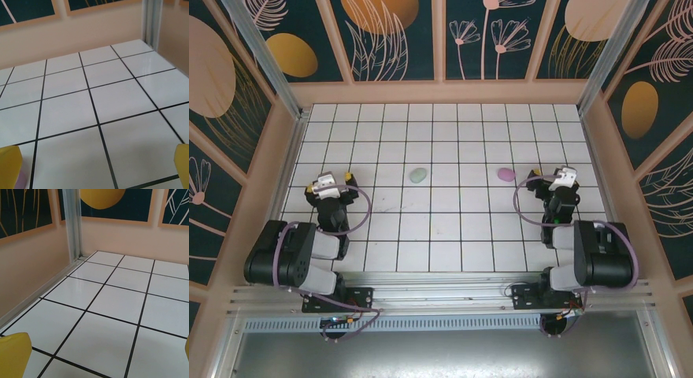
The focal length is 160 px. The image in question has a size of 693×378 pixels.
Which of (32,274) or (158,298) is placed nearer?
(158,298)

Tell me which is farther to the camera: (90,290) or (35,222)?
(35,222)

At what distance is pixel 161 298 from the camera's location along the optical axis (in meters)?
0.319

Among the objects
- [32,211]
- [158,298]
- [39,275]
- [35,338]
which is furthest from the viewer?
[39,275]

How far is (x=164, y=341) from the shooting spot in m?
0.231

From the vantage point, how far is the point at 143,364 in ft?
0.662

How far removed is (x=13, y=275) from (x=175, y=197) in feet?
1.474

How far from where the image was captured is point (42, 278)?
0.442 meters

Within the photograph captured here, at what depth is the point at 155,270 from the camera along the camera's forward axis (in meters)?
0.427

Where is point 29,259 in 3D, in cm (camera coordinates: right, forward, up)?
(-15.8, 39.2, 5.8)

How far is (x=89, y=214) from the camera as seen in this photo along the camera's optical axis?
0.512 m

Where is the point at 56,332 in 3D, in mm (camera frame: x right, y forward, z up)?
(-60, 255, -78)

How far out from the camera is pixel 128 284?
37.0 cm

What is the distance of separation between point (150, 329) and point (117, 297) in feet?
0.332

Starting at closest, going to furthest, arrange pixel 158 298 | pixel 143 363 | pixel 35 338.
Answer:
pixel 143 363 < pixel 35 338 < pixel 158 298

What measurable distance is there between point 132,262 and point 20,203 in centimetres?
32.7

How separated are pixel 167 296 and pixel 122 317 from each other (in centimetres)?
12.2

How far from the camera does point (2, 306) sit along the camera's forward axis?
1.098ft

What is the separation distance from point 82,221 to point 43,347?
0.430 meters

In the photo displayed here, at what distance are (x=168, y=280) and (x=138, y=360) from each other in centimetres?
24.3

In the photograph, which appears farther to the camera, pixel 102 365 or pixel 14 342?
pixel 102 365

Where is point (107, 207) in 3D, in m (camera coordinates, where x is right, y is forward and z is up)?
(0.041, 0.479, 0.236)

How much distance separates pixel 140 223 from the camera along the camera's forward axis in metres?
0.463
